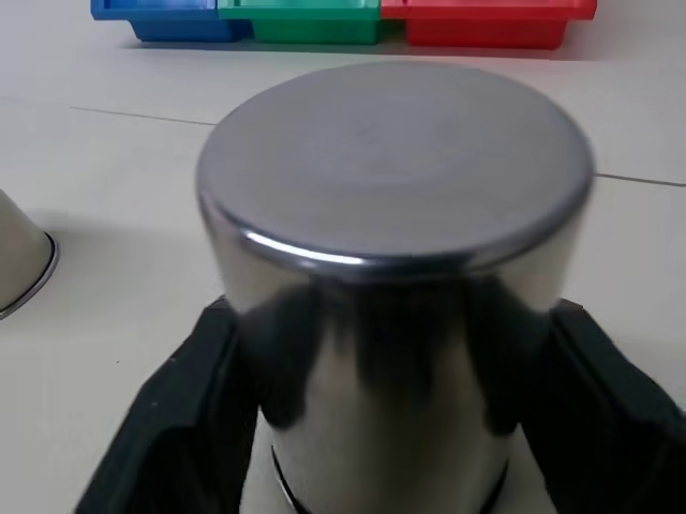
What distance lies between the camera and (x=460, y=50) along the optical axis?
0.917 feet

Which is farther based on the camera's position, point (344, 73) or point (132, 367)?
point (132, 367)

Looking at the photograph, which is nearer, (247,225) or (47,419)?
(247,225)

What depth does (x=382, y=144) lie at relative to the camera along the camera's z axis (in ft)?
0.207

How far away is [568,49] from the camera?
27.1 centimetres

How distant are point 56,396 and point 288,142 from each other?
0.116 meters

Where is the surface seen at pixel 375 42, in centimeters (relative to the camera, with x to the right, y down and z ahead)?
(2.7, -15.2, 29.8)

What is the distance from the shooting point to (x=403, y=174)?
59mm

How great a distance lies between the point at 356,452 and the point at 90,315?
0.398ft

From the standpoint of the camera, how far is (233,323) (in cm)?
7.1

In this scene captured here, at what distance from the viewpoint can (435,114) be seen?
6.7 cm

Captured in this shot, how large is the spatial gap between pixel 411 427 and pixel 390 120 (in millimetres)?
47

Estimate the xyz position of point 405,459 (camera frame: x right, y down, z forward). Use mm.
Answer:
(11, 32, 67)

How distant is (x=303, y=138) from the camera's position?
65mm

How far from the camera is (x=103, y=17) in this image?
322mm

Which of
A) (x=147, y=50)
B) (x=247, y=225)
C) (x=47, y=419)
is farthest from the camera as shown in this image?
(x=147, y=50)

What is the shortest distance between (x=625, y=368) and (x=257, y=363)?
5.6 cm

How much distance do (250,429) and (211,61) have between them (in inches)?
12.00

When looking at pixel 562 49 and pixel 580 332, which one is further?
pixel 562 49

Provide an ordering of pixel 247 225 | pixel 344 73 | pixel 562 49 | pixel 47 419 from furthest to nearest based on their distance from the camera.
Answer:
pixel 562 49, pixel 47 419, pixel 344 73, pixel 247 225

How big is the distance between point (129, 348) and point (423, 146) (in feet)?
0.389

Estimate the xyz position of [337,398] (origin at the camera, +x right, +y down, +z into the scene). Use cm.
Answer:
(0.0, 2.0, 6.1)

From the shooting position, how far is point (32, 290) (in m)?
0.157
